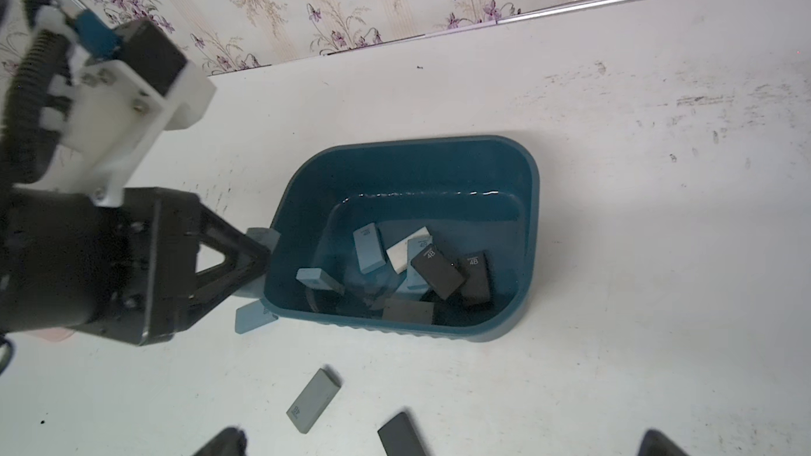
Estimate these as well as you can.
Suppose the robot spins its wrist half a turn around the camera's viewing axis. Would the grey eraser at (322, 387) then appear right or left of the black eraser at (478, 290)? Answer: right
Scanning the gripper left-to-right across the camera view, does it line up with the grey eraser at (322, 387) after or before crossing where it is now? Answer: before
